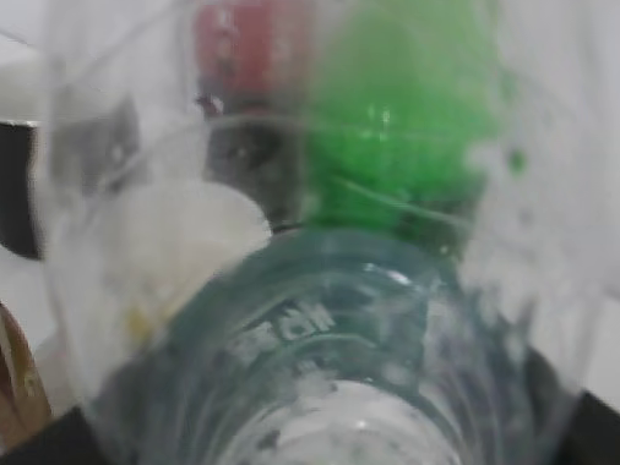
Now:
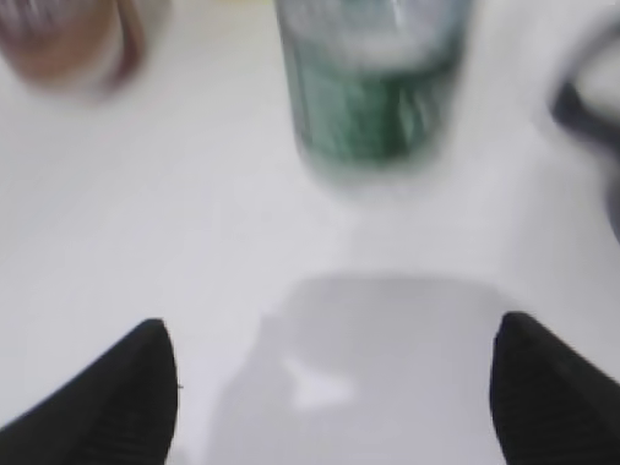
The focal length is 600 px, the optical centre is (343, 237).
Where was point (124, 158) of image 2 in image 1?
out of view
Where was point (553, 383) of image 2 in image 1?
on the gripper
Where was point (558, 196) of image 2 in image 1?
out of view
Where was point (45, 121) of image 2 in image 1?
out of view
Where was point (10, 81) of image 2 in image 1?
out of view
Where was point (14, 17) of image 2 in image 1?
out of view
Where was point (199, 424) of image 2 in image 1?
out of view
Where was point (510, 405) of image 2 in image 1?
on the gripper
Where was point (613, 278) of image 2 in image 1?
out of view
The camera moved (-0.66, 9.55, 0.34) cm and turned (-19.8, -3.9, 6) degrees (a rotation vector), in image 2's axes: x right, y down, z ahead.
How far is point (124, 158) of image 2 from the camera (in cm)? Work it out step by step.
Same point in image 1: out of view, so can't triangulate
Depth ≈ 23.6 cm
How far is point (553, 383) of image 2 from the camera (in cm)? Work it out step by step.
Same point in image 1: it moves with the camera, so can't triangulate
Depth ≈ 9.2 cm
